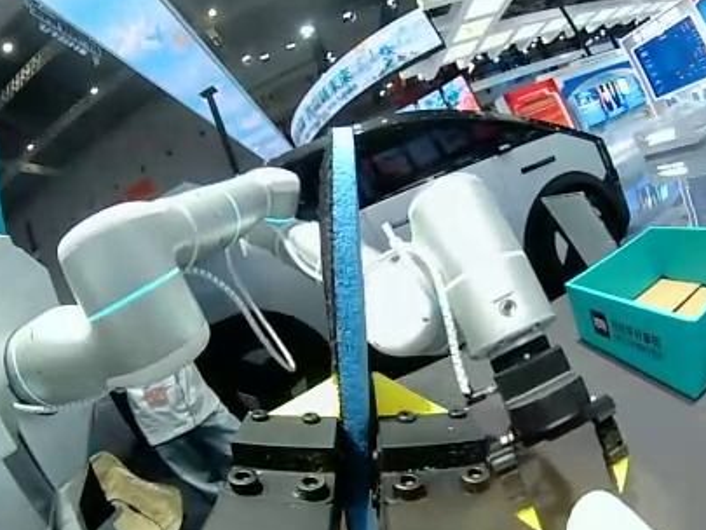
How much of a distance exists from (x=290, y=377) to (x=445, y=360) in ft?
6.637

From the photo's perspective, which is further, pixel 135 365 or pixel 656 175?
pixel 656 175

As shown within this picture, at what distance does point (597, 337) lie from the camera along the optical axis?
0.610m

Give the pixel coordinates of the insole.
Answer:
(347, 295)

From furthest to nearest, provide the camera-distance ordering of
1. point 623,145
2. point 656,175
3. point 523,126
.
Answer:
point 623,145 → point 656,175 → point 523,126

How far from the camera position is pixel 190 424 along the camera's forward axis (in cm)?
134.9

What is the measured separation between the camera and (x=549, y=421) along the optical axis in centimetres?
24.4

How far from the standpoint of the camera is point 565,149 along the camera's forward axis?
2.510m

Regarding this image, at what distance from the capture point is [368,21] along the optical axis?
20.517ft

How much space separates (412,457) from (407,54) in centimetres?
702.2

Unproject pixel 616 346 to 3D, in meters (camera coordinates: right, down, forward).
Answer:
(0.482, 0.157, 0.544)

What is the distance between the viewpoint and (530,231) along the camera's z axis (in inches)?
101.23

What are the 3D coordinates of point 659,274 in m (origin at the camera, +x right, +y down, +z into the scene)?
(0.749, 0.037, 0.676)

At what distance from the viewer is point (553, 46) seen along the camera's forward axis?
6317 millimetres

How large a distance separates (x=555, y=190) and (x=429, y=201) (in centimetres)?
264.8

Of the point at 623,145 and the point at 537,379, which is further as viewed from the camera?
the point at 623,145

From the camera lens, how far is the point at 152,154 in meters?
6.137

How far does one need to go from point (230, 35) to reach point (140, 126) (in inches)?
99.59
